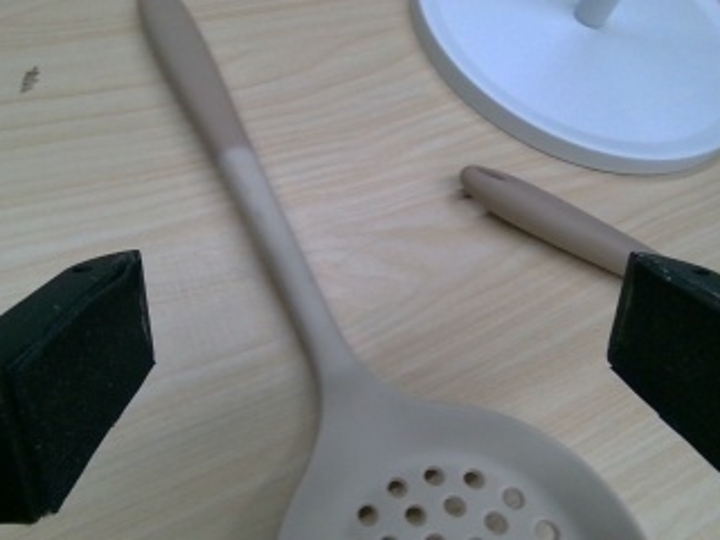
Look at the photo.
### Estimate depth: the skimmer located at 320,338. [inches] Tell me briefly.
The skimmer located at 320,338 sits 6.9 in from the camera.

### How far is it from the point at 226,343 over to the skimmer located at 320,338, in inches? Use a full sentence.
The straight-line distance between the point at 226,343 and the skimmer located at 320,338 is 1.4 in.

### Say which is nearer to the lens: the point at 547,293 or the point at 61,237. Use a full sentence.
When the point at 547,293 and the point at 61,237 are compared by distance to the camera, the closer is the point at 61,237.

